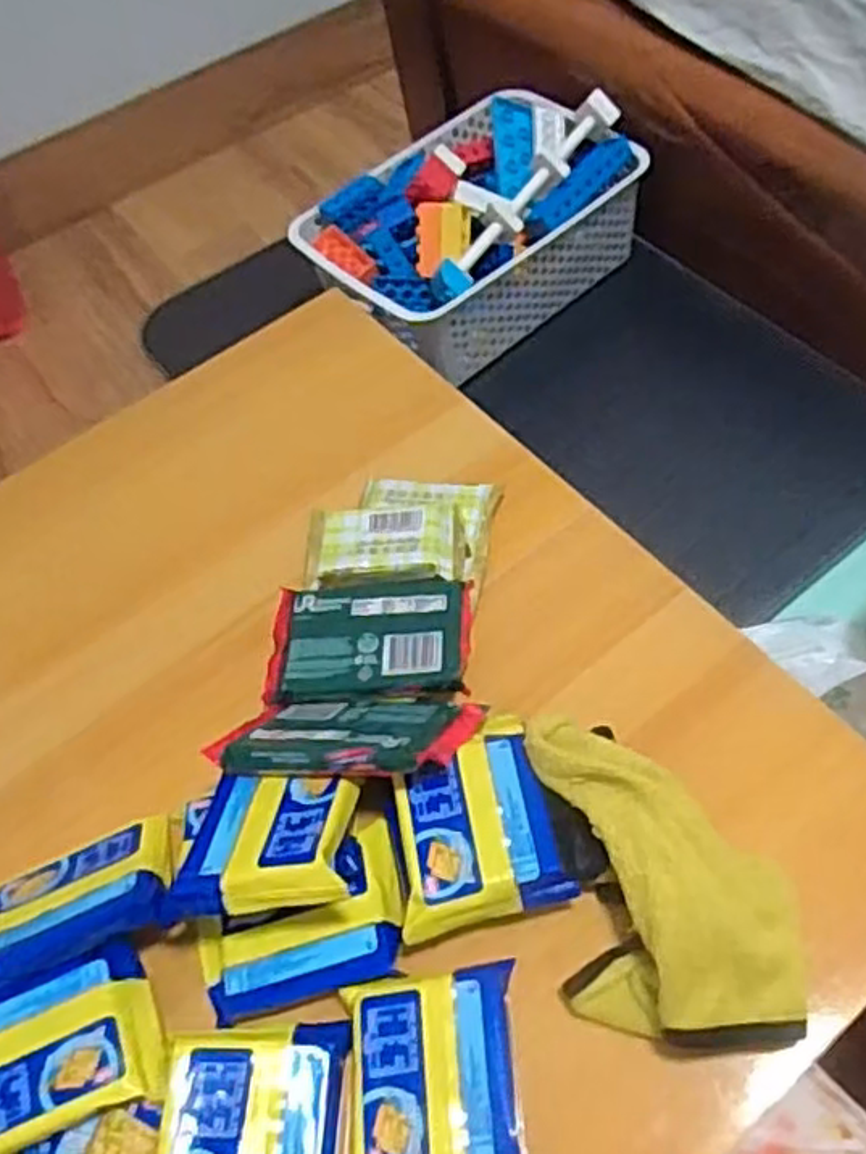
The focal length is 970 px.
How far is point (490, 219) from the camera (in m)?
0.891
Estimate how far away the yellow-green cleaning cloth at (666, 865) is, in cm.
45.0
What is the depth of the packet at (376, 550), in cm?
56.6
